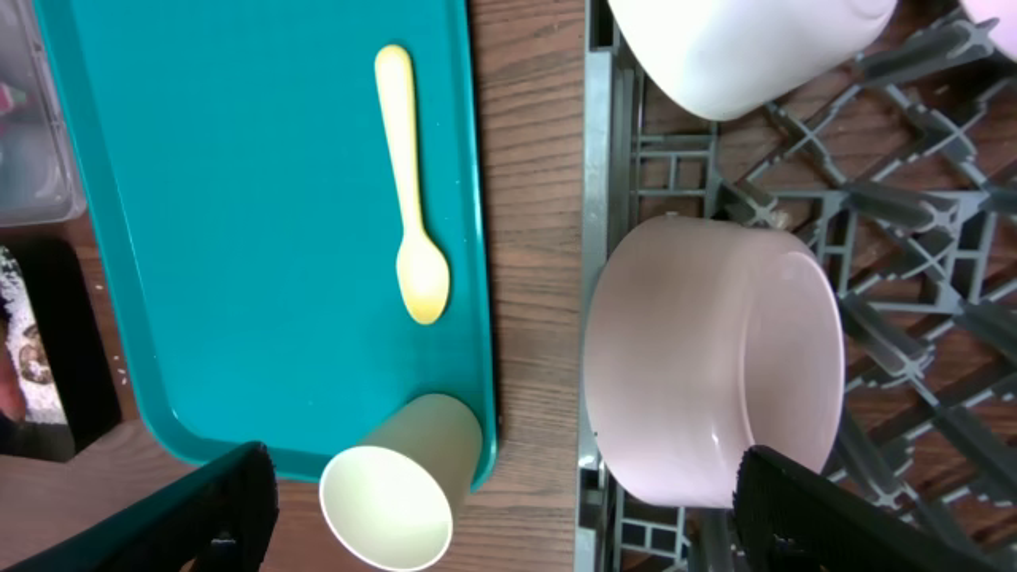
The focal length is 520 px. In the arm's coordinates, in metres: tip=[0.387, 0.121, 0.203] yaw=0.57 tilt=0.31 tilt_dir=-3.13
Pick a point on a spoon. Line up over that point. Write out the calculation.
Spoon: at (421, 267)
Where the gripper would land: (580, 307)
Gap right in the image ~ -0.107 m
Gap up in the image ~ -0.012 m (measured in the arm's xy plane; from this camera angle, the point appears above the landing spot)
Image right, in the arm's axes = (cos(yaw), sin(yaw)) = (cos(0.57), sin(0.57)) = (0.842, 0.540)
Image up, in the arm's axes = (-sin(yaw), cos(yaw)) = (-0.540, 0.842)
Move = gap right * image right + gap up * image up = -0.107 * (0.842, 0.540) + (-0.012) * (-0.540, 0.842) = (-0.084, -0.068) m
Goal = tip + move = (0.387, 0.121) + (-0.084, -0.068) = (0.303, 0.053) m
Distance to move = sqrt((-0.084)**2 + (-0.068)**2) = 0.108 m
Lined up before the move (within 0.02 m)? 0.108 >= 0.02, so no
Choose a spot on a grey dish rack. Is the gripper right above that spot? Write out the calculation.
Grey dish rack: at (938, 221)
Where the gripper would land: (580, 307)
Gap right in the image ~ 0.111 m
Gap up in the image ~ 0.037 m
Image right, in the arm's axes = (cos(yaw), sin(yaw)) = (cos(0.57), sin(0.57)) = (0.842, 0.540)
Image up, in the arm's axes = (-sin(yaw), cos(yaw)) = (-0.540, 0.842)
Move = gap right * image right + gap up * image up = 0.111 * (0.842, 0.540) + 0.037 * (-0.540, 0.842) = (0.073, 0.091) m
Goal = tip + move = (0.387, 0.121) + (0.073, 0.091) = (0.460, 0.212) m
Distance to move = sqrt(0.073**2 + 0.091**2) = 0.117 m
Lined up (within 0.02 m)? 0.117 >= 0.02, so no
